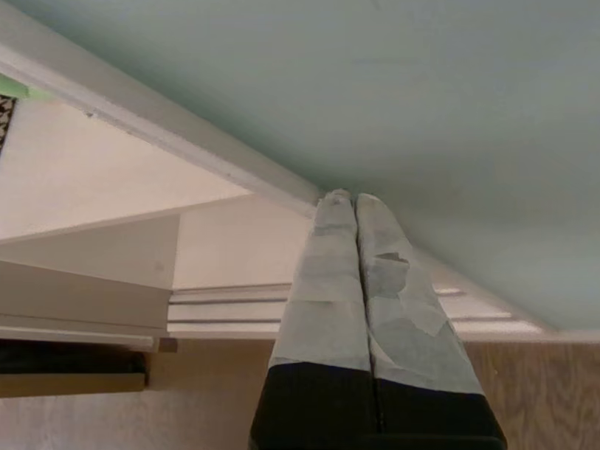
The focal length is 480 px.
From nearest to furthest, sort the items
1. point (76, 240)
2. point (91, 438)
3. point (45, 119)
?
point (45, 119) < point (76, 240) < point (91, 438)

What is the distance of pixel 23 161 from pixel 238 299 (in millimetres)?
493

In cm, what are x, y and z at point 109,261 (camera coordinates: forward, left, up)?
(96.7, 38.8, -7.5)

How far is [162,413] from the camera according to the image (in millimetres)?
1131

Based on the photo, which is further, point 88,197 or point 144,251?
point 144,251

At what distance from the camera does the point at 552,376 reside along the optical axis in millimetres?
738

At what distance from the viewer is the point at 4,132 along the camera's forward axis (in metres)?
0.713

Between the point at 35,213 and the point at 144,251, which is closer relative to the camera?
the point at 35,213

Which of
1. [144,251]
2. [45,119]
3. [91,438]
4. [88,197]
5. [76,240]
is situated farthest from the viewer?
[91,438]

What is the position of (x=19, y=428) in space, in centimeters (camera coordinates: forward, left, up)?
(141.3, 84.6, -61.4)

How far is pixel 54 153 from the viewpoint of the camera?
2.092ft

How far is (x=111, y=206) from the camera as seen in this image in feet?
1.802

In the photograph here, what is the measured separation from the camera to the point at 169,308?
1106 millimetres

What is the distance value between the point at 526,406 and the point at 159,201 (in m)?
0.652

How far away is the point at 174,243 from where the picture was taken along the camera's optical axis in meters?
1.117

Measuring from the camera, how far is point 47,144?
0.651 metres

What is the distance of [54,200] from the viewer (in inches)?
24.14

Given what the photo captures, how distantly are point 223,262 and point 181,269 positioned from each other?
12.4 cm

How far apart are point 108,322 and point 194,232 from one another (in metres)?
0.273

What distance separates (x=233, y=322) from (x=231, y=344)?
95mm

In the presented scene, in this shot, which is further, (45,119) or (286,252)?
(286,252)

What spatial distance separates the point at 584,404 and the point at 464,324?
0.702 ft

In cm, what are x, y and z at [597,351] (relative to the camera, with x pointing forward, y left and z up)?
(71.6, -46.2, -19.6)
